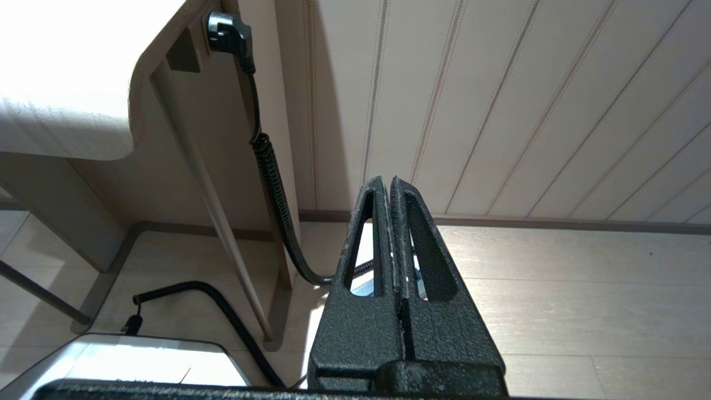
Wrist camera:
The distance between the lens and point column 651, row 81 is 74 centimeters.
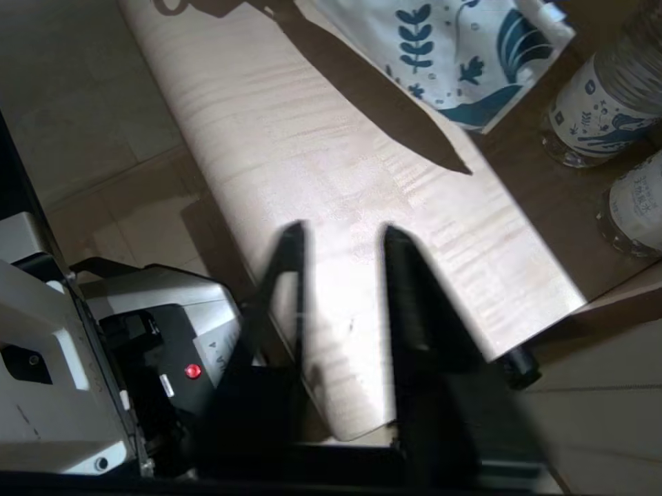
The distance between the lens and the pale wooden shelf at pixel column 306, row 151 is 36 centimeters.
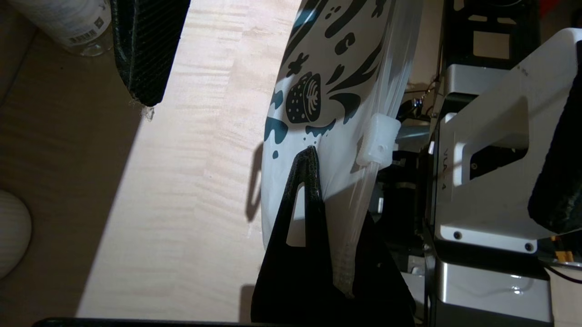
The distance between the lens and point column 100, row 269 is 27 centimeters.
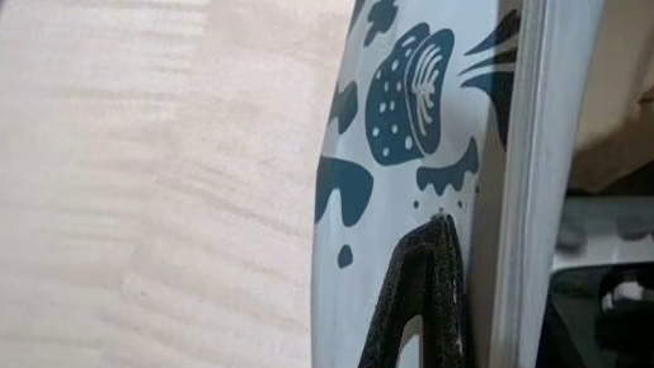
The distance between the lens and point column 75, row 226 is 29 centimeters.
